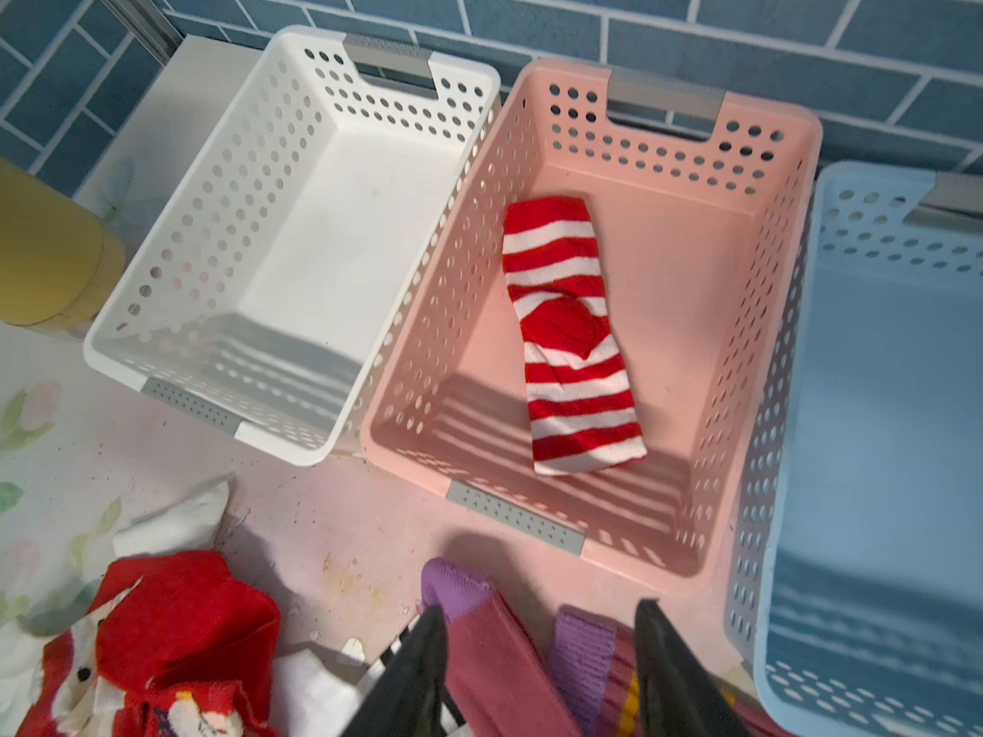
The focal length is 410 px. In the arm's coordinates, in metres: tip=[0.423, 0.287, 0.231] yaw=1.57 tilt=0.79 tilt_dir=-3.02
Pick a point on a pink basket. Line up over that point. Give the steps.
Pink basket: pixel (757, 357)
Spot straight below the gripper: (565, 556)
Gap right in the image ≈ 0.119 m
Gap up in the image ≈ 0.109 m
Image right, in the arm's axes = (cos(yaw), sin(yaw)) = (cos(1.57), sin(1.57)) = (0.001, 1.000)
Image up, in the arm's axes = (-sin(yaw), cos(yaw)) = (-1.000, 0.001)
Move = gap right × image right + gap up × image up = 0.119 × (0.001, 1.000) + 0.109 × (-1.000, 0.001) = (-0.109, 0.119) m
Target = tip + move = (0.423, 0.287) + (-0.109, 0.119) = (0.314, 0.406) m
Length of the move = √((-0.109)² + 0.119²) = 0.161 m
Lined up before the move (within 0.02 m)? 0.161 ≥ 0.02, so no
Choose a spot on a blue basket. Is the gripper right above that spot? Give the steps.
Blue basket: pixel (955, 255)
Spot straight below the gripper: (565, 556)
Gap right in the image ≈ 0.271 m
Gap up in the image ≈ 0.186 m
Image right, in the arm's axes = (cos(yaw), sin(yaw)) = (cos(1.57), sin(1.57)) = (0.001, 1.000)
Image up, in the arm's axes = (-sin(yaw), cos(yaw)) = (-1.000, 0.001)
Move = gap right × image right + gap up × image up = 0.271 × (0.001, 1.000) + 0.186 × (-1.000, 0.001) = (-0.186, 0.271) m
Target = tip + move = (0.423, 0.287) + (-0.186, 0.271) = (0.237, 0.558) m
Length of the move = √((-0.186)² + 0.271²) = 0.329 m
Lined up (within 0.02 m)? 0.329 ≥ 0.02, so no
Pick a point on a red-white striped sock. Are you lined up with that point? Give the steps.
Red-white striped sock: pixel (571, 344)
Spot straight below the gripper: (565, 556)
Gap right in the image ≈ 0.009 m
Gap up in the image ≈ 0.142 m
Image right, in the arm's axes = (cos(yaw), sin(yaw)) = (cos(1.57), sin(1.57)) = (0.001, 1.000)
Image up, in the arm's axes = (-sin(yaw), cos(yaw)) = (-1.000, 0.001)
Move = gap right × image right + gap up × image up = 0.009 × (0.001, 1.000) + 0.142 × (-1.000, 0.001) = (-0.142, 0.009) m
Target = tip + move = (0.423, 0.287) + (-0.142, 0.009) = (0.281, 0.296) m
Length of the move = √((-0.142)² + 0.009²) = 0.142 m
Lined up (within 0.02 m)? 0.142 ≥ 0.02, so no
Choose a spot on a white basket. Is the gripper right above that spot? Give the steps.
White basket: pixel (201, 210)
Spot straight below the gripper: (565, 556)
Gap right in the image ≈ -0.278 m
Gap up in the image ≈ 0.237 m
Image right, in the arm's axes = (cos(yaw), sin(yaw)) = (cos(1.57), sin(1.57)) = (0.001, 1.000)
Image up, in the arm's axes = (-sin(yaw), cos(yaw)) = (-1.000, 0.001)
Move = gap right × image right + gap up × image up = -0.278 × (0.001, 1.000) + 0.237 × (-1.000, 0.001) = (-0.237, -0.278) m
Target = tip + move = (0.423, 0.287) + (-0.237, -0.278) = (0.186, 0.009) m
Length of the move = √((-0.237)² + (-0.278)²) = 0.365 m
Lined up (within 0.02 m)? 0.365 ≥ 0.02, so no
